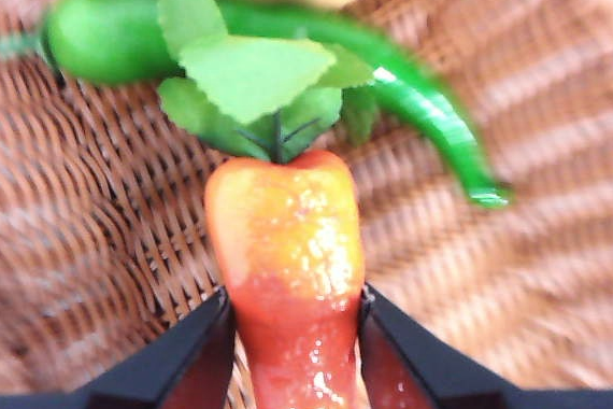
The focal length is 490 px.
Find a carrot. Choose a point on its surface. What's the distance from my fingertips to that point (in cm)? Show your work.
Where the fingertips would meet: pixel (296, 298), depth ≈ 13.3 cm
Carrot: pixel (289, 273), depth ≈ 11.0 cm
Ahead = object depth − fingertip depth = 11.0 − 13.3 = -2.3 cm
Right of the fingertips ≈ -0.1 cm
Down from the fingertips ≈ -1.0 cm
Straight-line distance = √(ahead² + right² + down²) = √((-2.3)² + (-0.1)² + (-1.0)²) = 2.5 cm
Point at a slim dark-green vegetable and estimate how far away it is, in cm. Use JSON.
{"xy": [310, 25], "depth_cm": 16.3}
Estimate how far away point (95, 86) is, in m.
0.19
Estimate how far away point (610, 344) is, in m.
0.17
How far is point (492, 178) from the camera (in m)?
0.18
